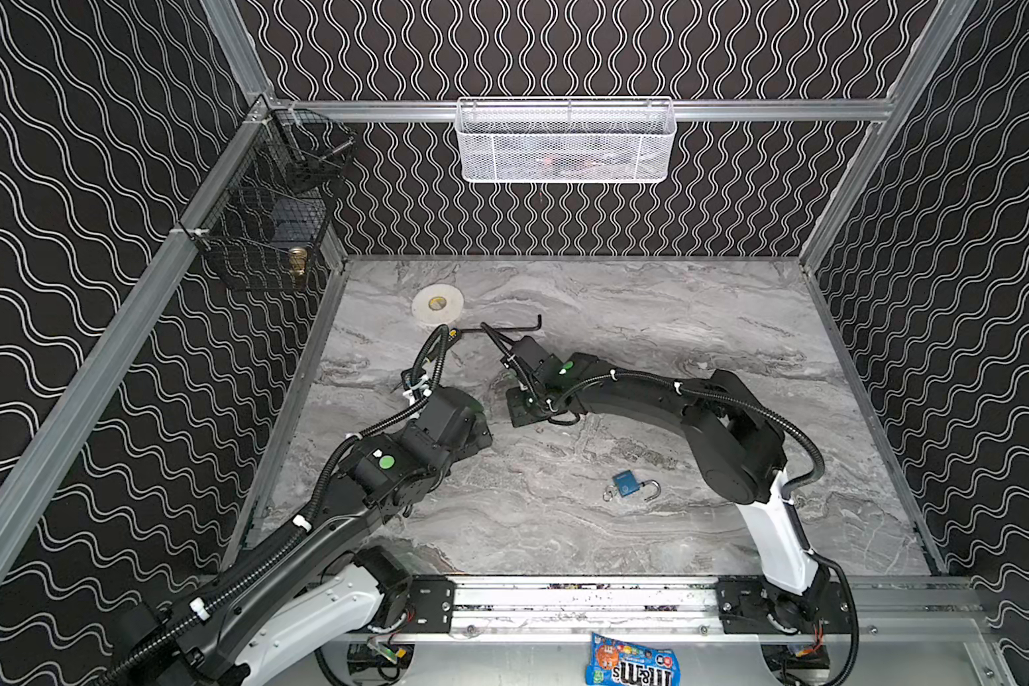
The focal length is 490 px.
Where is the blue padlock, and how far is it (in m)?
(626, 483), 0.874 m
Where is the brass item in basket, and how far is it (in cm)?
(297, 254), 82.6 cm
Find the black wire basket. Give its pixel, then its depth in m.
(264, 222), 0.956 m
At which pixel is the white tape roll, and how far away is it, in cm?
(435, 304), 112.9 cm
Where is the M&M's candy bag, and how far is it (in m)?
(611, 661), 0.701 m
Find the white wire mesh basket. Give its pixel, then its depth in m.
(561, 140), 0.615 m
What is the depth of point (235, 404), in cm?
86.8
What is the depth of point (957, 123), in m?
0.81
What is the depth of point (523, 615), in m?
0.75
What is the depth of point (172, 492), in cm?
71.2
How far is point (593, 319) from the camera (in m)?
1.11
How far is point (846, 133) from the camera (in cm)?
99.8
